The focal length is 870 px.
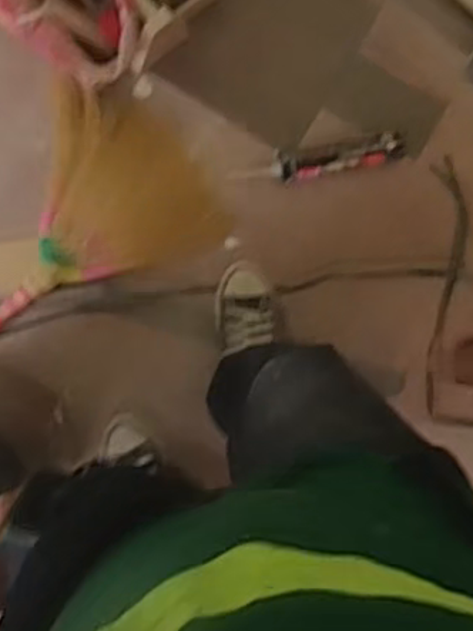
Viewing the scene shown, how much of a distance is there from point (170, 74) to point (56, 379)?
1.773ft

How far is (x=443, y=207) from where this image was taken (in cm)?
145.7

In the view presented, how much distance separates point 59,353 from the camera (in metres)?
1.462

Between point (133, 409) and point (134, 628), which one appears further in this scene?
point (133, 409)

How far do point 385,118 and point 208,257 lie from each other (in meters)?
0.388

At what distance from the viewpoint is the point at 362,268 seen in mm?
1486

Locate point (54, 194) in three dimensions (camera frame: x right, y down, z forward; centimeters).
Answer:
(-29.1, -19.5, 139.5)

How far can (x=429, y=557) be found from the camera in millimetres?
435

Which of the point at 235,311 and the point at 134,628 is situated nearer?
the point at 134,628

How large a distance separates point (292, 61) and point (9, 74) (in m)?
0.465

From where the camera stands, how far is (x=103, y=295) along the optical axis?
1.460 metres

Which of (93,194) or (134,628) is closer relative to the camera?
(134,628)

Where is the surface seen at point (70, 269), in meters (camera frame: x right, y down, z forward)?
(-0.270, -0.075, 1.425)

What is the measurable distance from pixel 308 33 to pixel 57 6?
1.366 ft

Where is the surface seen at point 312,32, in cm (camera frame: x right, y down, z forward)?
(12.8, -47.8, 143.9)

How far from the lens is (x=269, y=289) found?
142.9 centimetres

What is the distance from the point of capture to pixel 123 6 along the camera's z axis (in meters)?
1.206

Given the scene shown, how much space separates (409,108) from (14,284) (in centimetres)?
72.2

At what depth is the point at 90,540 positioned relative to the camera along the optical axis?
0.526 meters

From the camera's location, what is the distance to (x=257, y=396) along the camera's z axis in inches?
36.05

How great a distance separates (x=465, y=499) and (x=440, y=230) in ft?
3.046
